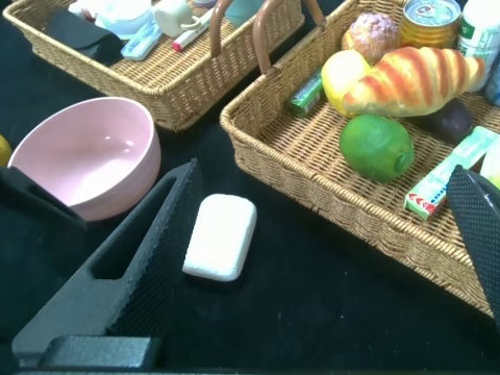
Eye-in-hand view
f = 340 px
**Suppose the image is mirrored so that its left and right trade places. Is the striped golden-brown croissant then on the right or left side?**
left

**To avoid crossing, the arm entering from the image's left edge should take which object, the soap bar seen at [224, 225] or the striped golden-brown croissant?**
the soap bar

